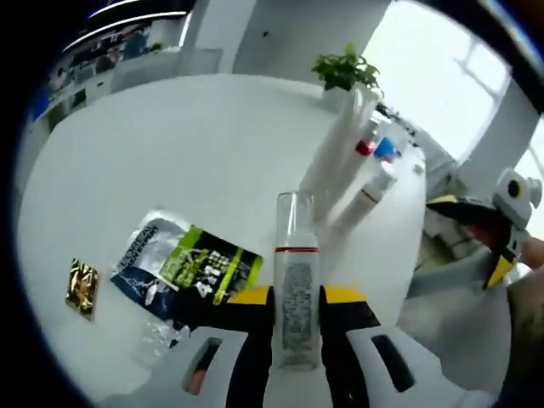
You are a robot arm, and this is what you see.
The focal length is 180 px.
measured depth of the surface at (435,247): 162 cm.
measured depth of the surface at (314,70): 71 cm.
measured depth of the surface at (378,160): 53 cm.
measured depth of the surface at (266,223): 23 cm.
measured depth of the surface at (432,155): 144 cm.
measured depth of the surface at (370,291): 21 cm.
